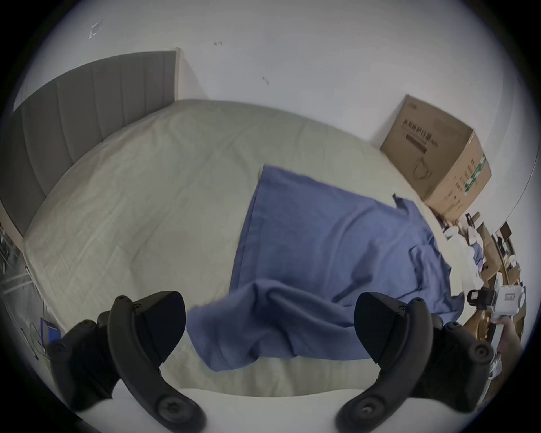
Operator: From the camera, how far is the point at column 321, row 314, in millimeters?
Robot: About 168 millimeters.
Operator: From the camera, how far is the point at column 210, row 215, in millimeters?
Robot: About 239 millimeters.
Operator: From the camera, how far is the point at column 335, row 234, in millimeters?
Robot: About 271 millimeters.
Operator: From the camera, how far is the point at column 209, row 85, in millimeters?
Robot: About 742 millimeters.
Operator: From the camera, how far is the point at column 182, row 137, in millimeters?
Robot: About 382 millimeters.
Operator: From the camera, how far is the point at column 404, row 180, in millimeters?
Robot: About 651 millimeters.
